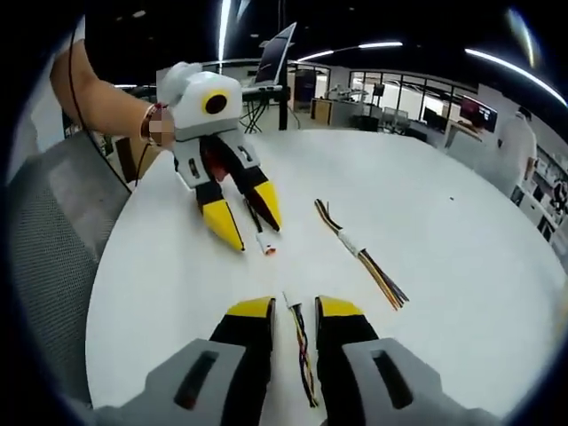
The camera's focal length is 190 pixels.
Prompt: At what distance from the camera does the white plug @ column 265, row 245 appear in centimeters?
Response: 17.8 cm

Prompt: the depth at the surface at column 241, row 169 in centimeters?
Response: 18.3 cm

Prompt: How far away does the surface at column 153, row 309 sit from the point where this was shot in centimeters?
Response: 11.0 cm

